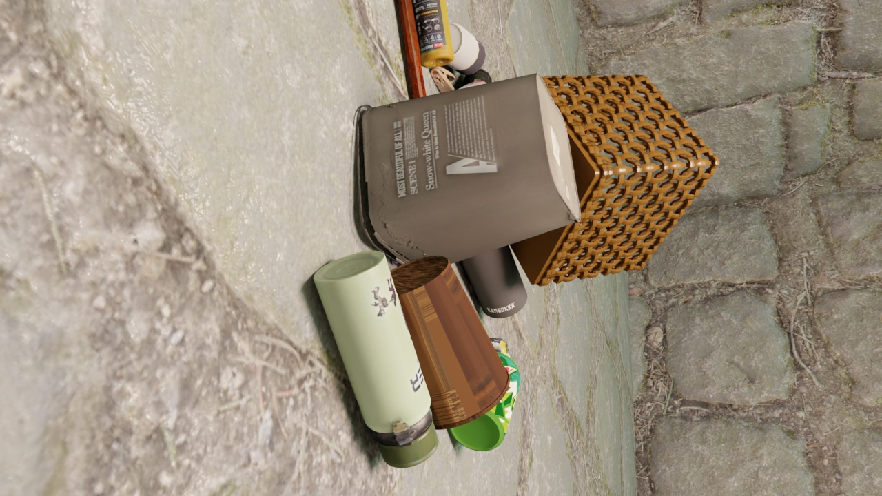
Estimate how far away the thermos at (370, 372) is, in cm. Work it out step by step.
Opposite edges: (345, 256), (415, 466)
Real size across the line of sight ~ 23.2 cm
Size in pixels = sqrt((415 - 345)**2 + (466 - 256)**2) = 221 px
Focal length ~ 630 px
Depth = focal length * real size / size in pixels = 630 * 23.2 / 221 = 66.1 cm
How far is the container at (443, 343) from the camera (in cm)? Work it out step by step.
Opposite edges: (429, 256), (476, 418)
Real size across the line of sight ~ 20.1 cm
Size in pixels = sqrt((476 - 429)**2 + (418 - 256)**2) = 169 px
Depth = focal length * real size / size in pixels = 630 * 20.1 / 169 = 74.9 cm
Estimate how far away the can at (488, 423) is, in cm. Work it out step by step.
Opposite edges: (515, 363), (462, 446)
Real size across the line of sight ~ 14.7 cm
Size in pixels = sqrt((515 - 462)**2 + (446 - 363)**2) = 98 px
Depth = focal length * real size / size in pixels = 630 * 14.7 / 98 = 94.5 cm
